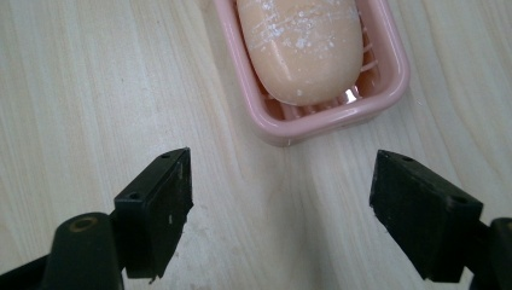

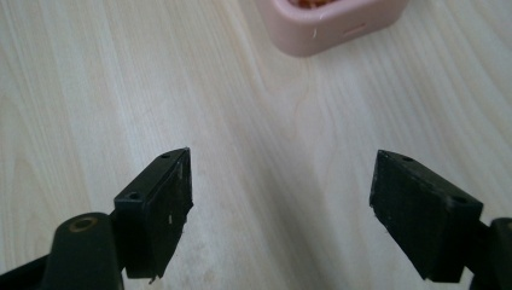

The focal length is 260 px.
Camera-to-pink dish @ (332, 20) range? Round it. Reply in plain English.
About 5 inches from the camera.
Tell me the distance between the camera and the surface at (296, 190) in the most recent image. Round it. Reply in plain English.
Looks like 6 inches.
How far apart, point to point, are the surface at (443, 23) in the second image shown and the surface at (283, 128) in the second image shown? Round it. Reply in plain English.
Roughly 5 inches in a straight line.
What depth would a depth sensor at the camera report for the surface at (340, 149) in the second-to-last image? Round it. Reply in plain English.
6 inches.
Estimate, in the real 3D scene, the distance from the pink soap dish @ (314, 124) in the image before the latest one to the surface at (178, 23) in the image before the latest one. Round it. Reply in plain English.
5 inches
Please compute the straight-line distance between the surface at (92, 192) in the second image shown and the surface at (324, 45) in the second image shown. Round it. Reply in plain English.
My estimate is 7 inches.
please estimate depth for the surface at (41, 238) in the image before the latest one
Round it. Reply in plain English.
The camera is 7 inches from the surface at (41, 238) in the image before the latest one.
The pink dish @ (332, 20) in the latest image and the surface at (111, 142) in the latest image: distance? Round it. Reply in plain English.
Looks like 6 inches.
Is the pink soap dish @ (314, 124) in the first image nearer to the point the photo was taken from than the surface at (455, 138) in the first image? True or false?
True
